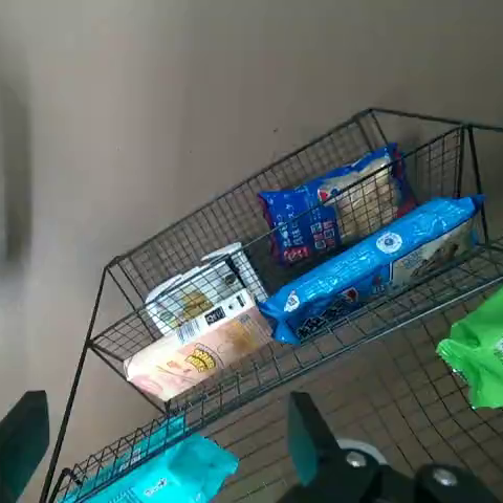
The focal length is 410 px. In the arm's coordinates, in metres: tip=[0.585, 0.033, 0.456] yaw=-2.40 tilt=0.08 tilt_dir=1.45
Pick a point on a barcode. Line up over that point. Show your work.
Barcode: at (187, 331)
Spot straight below the gripper: (206, 240)
Offset right in the image ≈ -0.015 m
Offset up in the image ≈ -0.068 m
Image right, in the arm's axes = (cos(yaw), sin(yaw)) = (cos(-2.40), sin(-2.40)) = (-0.737, -0.675)
Image up, in the arm's axes = (-sin(yaw), cos(yaw)) = (0.675, -0.737)
Move = offset right · image right + offset up · image up = -0.015 · (-0.737, -0.675) + (-0.068) · (0.675, -0.737) = (-0.035, 0.060) m
New position = tip + move = (0.585, 0.033) + (-0.035, 0.060) = (0.550, 0.093) m
Length of the move = √((-0.035)² + 0.060²) = 0.069 m
Lined up to begin with (within 0.02 m)? 0.069 ≥ 0.02, so no
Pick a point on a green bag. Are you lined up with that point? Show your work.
Green bag: at (491, 351)
Spot straight below the gripper: (206, 240)
Offset right in the image ≈ 0.159 m
Offset up in the image ≈ -0.006 m
Image right, in the arm's axes = (cos(yaw), sin(yaw)) = (cos(-2.40), sin(-2.40)) = (-0.737, -0.675)
Image up, in the arm's axes = (-sin(yaw), cos(yaw)) = (0.675, -0.737)
Move = offset right · image right + offset up · image up = 0.159 · (-0.737, -0.675) + (-0.006) · (0.675, -0.737) = (-0.121, -0.103) m
New position = tip + move = (0.585, 0.033) + (-0.121, -0.103) = (0.464, -0.070) m
Length of the move = √((-0.121)² + (-0.103)²) = 0.159 m
Lined up (within 0.02 m)? 0.159 ≥ 0.02, so no
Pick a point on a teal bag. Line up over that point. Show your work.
Teal bag: at (170, 472)
Spot straight below the gripper: (206, 240)
Offset right in the image ≈ -0.010 m
Offset up in the image ≈ -0.085 m
Image right, in the arm's axes = (cos(yaw), sin(yaw)) = (cos(-2.40), sin(-2.40)) = (-0.737, -0.675)
Image up, in the arm's axes = (-sin(yaw), cos(yaw)) = (0.675, -0.737)
Move = offset right · image right + offset up · image up = -0.010 · (-0.737, -0.675) + (-0.085) · (0.675, -0.737) = (-0.050, 0.069) m
New position = tip + move = (0.585, 0.033) + (-0.050, 0.069) = (0.535, 0.102) m
Length of the move = √((-0.050)² + 0.069²) = 0.085 m
Lined up to begin with (within 0.02 m)? 0.085 ≥ 0.02, so no
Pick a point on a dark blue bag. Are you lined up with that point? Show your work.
Dark blue bag: at (332, 215)
Spot straight below the gripper: (206, 240)
Offset right in the image ≈ 0.161 m
Offset up in the image ≈ 0.041 m
Image right, in the arm's axes = (cos(yaw), sin(yaw)) = (cos(-2.40), sin(-2.40)) = (-0.737, -0.675)
Image up, in the arm's axes = (-sin(yaw), cos(yaw)) = (0.675, -0.737)
Move = offset right · image right + offset up · image up = 0.161 · (-0.737, -0.675) + 0.041 · (0.675, -0.737) = (-0.091, -0.139) m
New position = tip + move = (0.585, 0.033) + (-0.091, -0.139) = (0.494, -0.106) m
Length of the move = √((-0.091)² + (-0.139)²) = 0.166 m
Lined up (within 0.02 m)? 0.166 ≥ 0.02, so no
